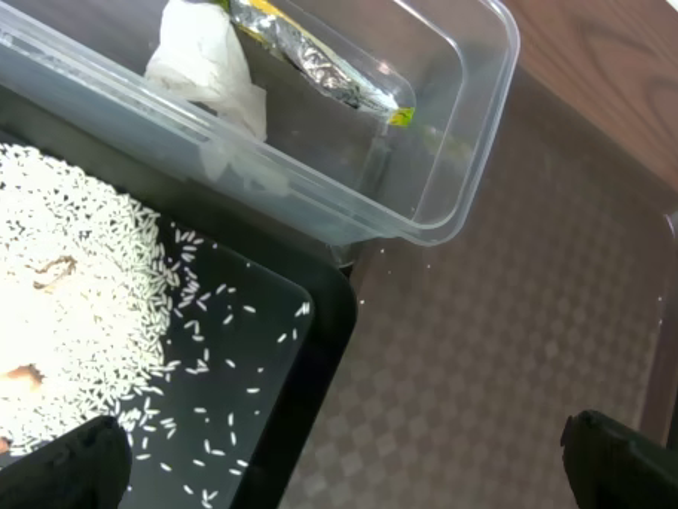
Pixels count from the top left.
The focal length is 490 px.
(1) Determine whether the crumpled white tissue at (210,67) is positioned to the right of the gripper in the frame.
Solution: No.
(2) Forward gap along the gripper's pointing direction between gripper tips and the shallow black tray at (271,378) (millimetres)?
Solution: 150 mm.
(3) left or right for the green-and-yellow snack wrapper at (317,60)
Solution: Left.
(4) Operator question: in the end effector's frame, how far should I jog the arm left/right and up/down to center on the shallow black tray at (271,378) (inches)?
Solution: 1.6 in left and 4.1 in down.
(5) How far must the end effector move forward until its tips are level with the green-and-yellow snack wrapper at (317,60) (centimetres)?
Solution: 20.9 cm.
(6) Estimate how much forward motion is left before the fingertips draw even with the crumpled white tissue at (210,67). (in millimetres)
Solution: 199 mm.
